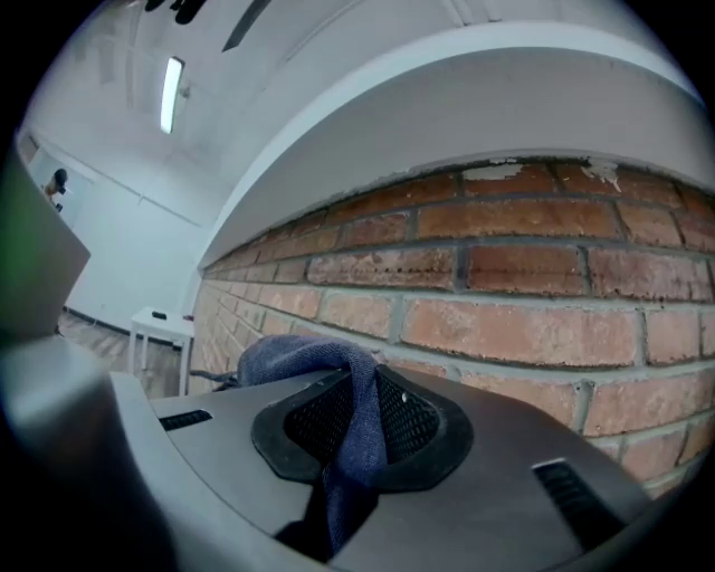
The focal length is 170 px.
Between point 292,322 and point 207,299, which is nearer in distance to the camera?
point 292,322

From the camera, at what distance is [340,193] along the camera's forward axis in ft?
0.79

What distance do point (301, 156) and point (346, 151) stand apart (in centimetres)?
6.2

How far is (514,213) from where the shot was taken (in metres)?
0.13

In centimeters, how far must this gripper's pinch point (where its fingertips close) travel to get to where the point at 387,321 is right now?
7.7

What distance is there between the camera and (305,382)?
0.08 metres

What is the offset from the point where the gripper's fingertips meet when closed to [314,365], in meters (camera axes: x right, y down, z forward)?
(-0.024, -0.003, -0.010)

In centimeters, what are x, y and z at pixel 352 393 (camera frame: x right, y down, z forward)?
(-0.7, 6.8, 9.4)

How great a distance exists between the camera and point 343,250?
25.1 centimetres

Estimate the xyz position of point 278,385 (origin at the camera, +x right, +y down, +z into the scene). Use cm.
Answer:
(-4.2, 4.9, 7.0)

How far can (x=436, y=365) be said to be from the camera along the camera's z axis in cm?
13.4

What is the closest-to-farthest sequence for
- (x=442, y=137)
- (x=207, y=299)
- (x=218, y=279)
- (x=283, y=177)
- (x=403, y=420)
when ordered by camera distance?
(x=403, y=420)
(x=442, y=137)
(x=283, y=177)
(x=218, y=279)
(x=207, y=299)

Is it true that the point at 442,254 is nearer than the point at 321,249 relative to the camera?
Yes

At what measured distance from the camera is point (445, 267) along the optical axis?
0.519 feet

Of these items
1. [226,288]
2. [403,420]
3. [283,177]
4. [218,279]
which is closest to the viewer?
[403,420]

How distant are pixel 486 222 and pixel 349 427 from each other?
0.699ft

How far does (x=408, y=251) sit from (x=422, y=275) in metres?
0.04

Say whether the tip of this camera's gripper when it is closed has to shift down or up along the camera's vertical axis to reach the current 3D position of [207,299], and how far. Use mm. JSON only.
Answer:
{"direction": "down", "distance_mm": 62}

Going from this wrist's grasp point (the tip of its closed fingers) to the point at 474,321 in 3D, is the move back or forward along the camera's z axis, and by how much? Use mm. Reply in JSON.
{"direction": "forward", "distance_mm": 22}

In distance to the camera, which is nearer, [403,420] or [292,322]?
[403,420]

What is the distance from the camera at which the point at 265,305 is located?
13.66 inches

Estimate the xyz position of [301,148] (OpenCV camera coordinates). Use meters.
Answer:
(-0.075, -0.163, 0.162)

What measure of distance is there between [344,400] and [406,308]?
0.11 metres

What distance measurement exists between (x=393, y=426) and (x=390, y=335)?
0.09 metres

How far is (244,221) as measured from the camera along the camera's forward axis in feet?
1.23

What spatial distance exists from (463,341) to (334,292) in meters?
0.17

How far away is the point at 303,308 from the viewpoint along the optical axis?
0.26 m
